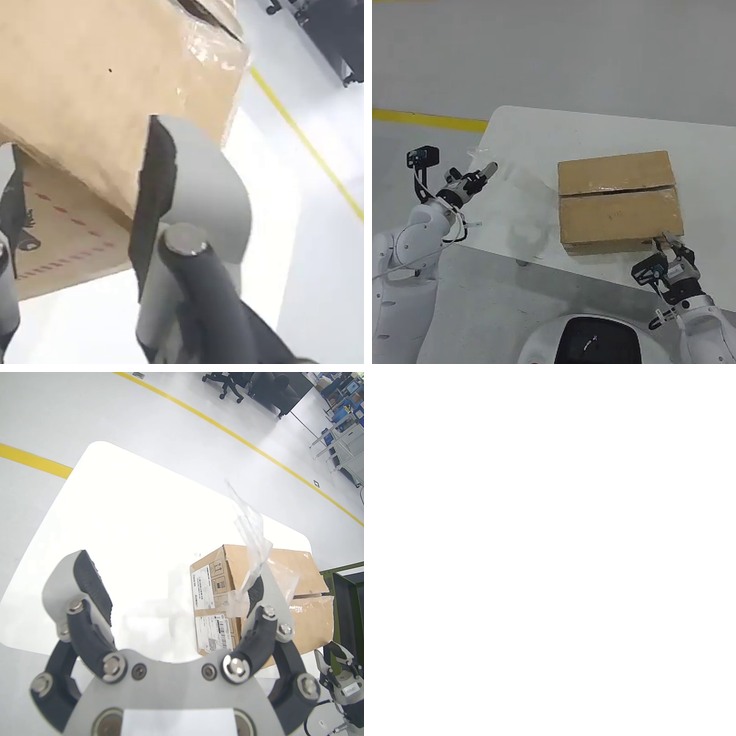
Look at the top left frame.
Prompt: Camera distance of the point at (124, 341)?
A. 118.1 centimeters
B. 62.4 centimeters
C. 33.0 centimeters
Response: C

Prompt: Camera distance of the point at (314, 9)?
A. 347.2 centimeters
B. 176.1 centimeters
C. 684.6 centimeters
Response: A

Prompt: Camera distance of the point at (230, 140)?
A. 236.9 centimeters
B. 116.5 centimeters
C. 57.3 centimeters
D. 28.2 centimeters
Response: C

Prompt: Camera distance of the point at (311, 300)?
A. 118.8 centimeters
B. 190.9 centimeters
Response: B

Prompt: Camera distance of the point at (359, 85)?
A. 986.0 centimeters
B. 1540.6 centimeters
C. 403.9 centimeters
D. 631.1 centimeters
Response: C

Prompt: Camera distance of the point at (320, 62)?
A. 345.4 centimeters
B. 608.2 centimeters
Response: A

